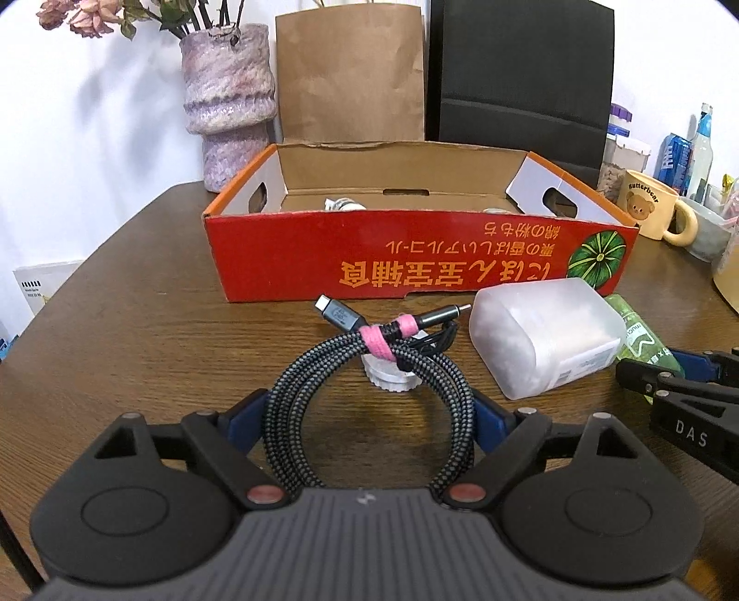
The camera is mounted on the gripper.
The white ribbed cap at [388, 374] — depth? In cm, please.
17.5 centimeters
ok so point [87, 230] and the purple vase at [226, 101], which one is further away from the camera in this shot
Point [87, 230]
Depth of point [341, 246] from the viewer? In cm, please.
21.6 centimeters
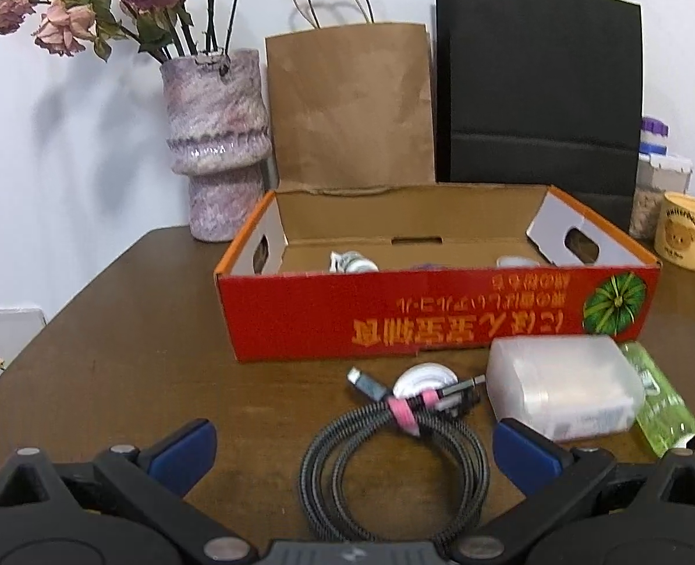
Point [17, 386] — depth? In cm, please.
28.7 centimeters
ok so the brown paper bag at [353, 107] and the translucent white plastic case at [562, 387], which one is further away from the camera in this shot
The brown paper bag
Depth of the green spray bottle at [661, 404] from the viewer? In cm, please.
20.0 centimeters
